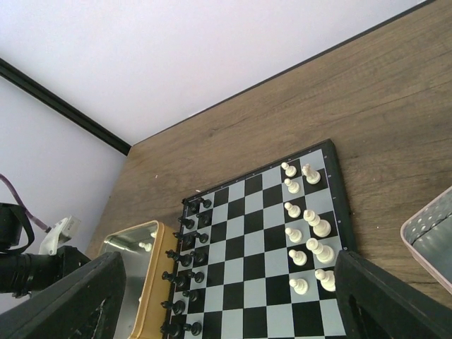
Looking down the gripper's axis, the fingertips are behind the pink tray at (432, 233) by 14 cm.
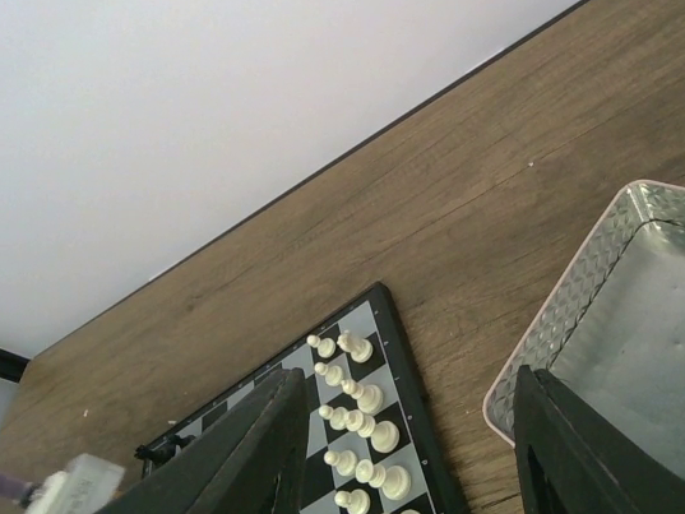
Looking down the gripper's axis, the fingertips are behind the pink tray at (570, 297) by 18 cm.
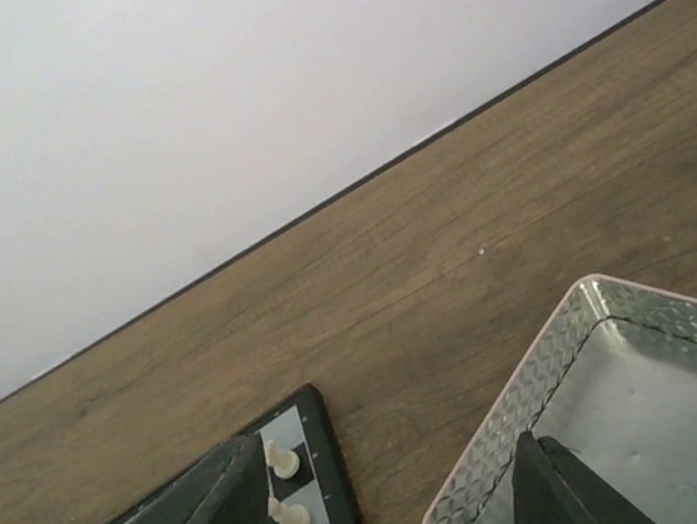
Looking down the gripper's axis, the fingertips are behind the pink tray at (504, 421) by 18 cm.
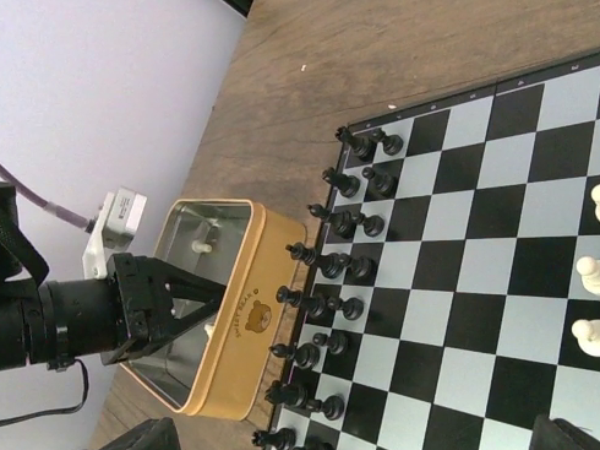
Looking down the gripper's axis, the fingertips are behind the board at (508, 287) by 15 cm.
